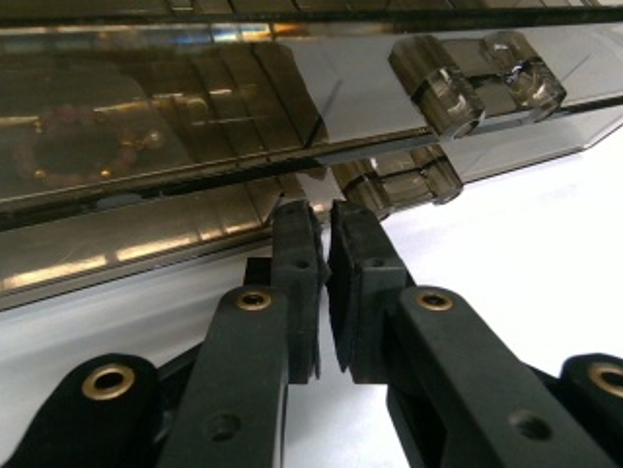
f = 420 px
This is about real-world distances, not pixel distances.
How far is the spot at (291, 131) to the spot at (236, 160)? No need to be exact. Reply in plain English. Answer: Best guess: 1 centimeter.
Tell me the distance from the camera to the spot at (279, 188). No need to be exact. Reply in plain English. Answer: It's 9 centimeters away.
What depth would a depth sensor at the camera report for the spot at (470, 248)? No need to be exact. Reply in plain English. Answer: I'd say 14 centimeters.
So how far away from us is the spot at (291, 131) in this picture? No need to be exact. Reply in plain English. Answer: Maybe 8 centimeters.
